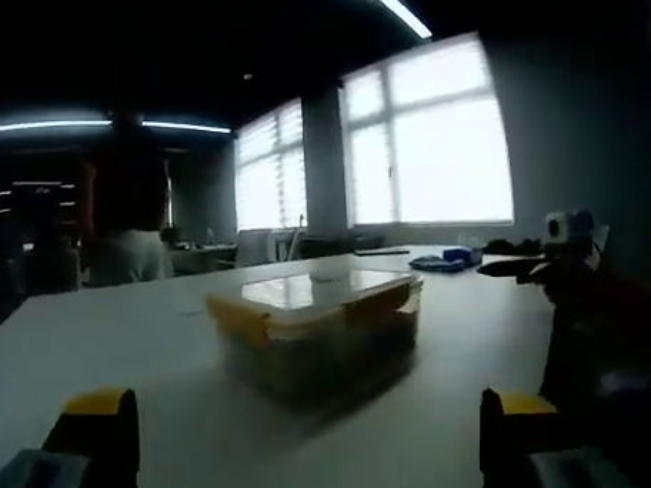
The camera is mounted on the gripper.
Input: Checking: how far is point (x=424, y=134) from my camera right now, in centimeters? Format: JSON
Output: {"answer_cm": 249.4}
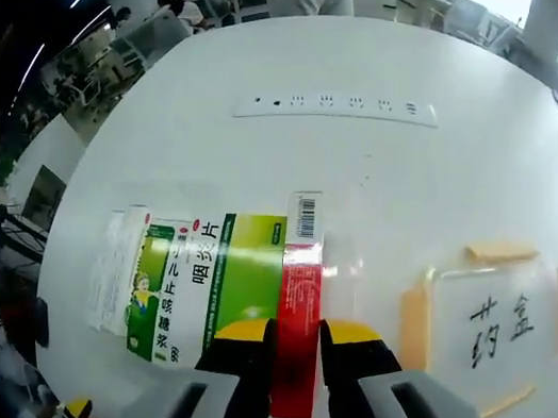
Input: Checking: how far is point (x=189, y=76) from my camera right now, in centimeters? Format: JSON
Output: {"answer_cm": 43.1}
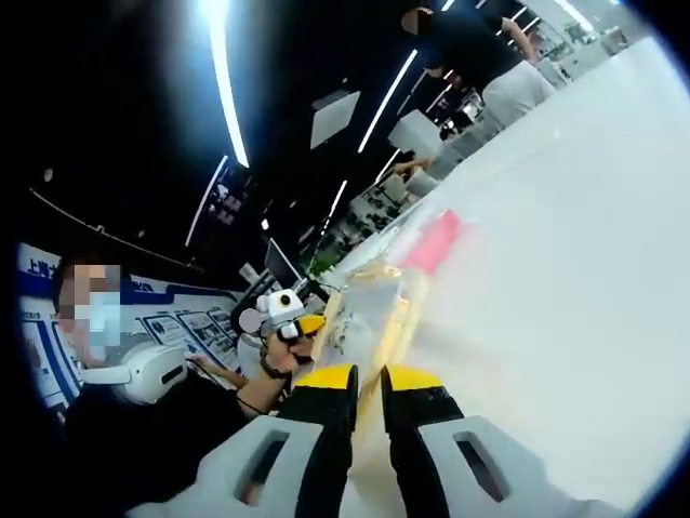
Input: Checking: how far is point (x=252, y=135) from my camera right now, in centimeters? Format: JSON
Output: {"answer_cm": 270.6}
